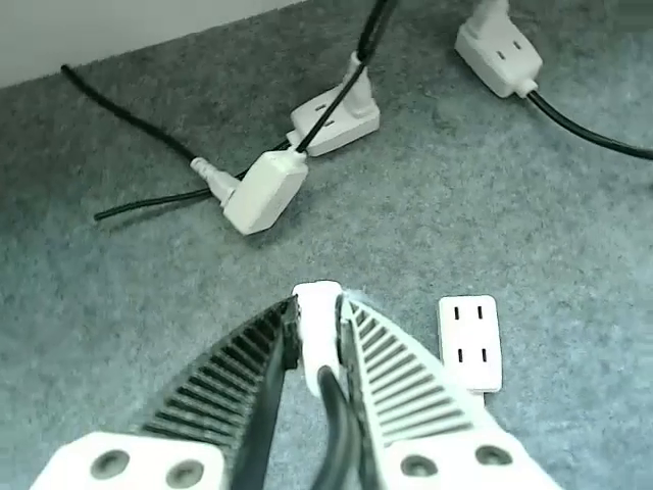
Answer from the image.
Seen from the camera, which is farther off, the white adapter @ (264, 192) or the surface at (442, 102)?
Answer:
the surface at (442, 102)
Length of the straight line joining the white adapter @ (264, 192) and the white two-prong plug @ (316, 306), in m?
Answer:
about 0.132 m
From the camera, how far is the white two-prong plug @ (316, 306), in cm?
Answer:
about 13.3 cm
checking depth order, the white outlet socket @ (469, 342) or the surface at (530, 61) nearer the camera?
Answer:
the white outlet socket @ (469, 342)
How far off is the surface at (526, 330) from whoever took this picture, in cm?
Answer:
about 25.7 cm
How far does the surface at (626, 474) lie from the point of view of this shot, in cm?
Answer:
about 23.7 cm
